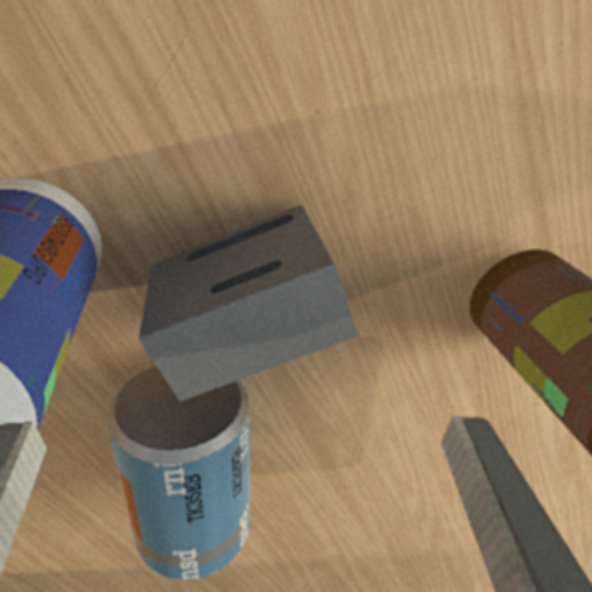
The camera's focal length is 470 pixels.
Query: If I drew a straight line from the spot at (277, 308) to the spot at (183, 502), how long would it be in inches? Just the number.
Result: 5
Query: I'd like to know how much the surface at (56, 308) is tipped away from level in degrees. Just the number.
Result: 90
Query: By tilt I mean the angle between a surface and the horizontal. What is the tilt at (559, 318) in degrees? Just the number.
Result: 90
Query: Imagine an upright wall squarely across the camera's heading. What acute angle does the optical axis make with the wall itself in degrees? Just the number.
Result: 33
